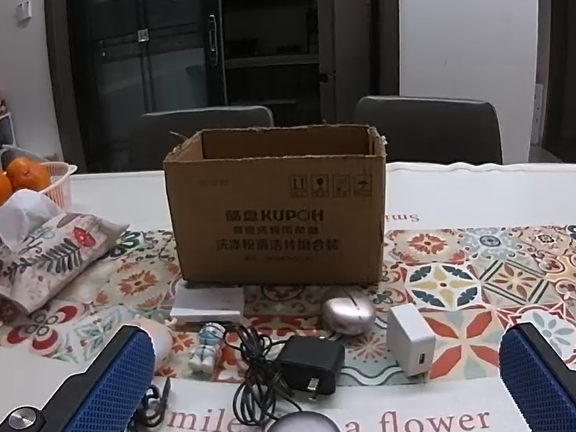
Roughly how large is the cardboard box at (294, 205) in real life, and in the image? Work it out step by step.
True span ≈ 22.4 cm
Opposite edges: (169, 205), (384, 205)
Apparent span = 384 - 169 = 215 px
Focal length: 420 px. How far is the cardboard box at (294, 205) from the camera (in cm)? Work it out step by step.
Distance from the camera = focal length · true span / apparent span = 420 · 22.4 / 215 = 43.8 cm
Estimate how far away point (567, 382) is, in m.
0.08
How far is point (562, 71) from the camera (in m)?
3.17
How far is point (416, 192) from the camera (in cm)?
70.9
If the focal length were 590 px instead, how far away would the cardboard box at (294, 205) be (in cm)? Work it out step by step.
Distance from the camera = focal length · true span / apparent span = 590 · 22.4 / 215 = 61.5 cm
